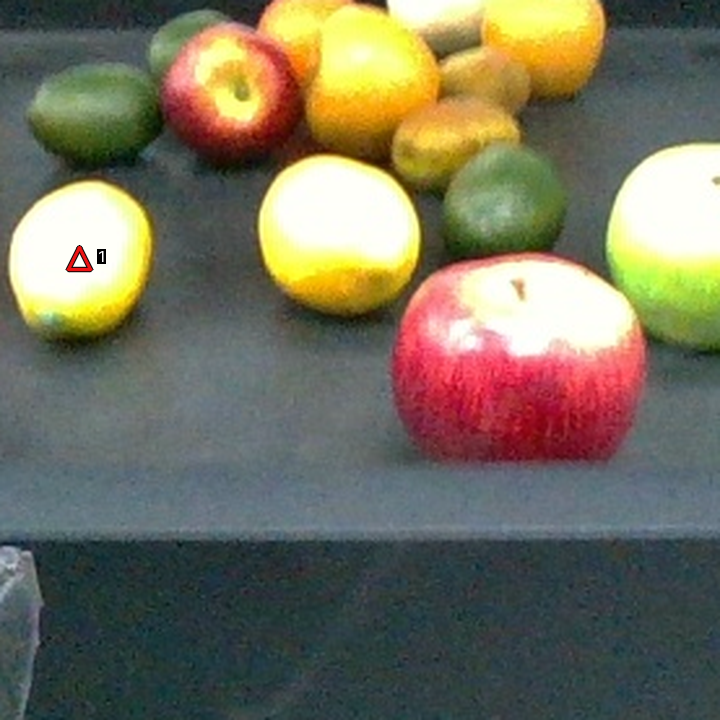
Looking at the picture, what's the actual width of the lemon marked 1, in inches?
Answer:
About 2.4 inches.
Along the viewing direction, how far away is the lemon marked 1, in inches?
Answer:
About 17.3 inches.
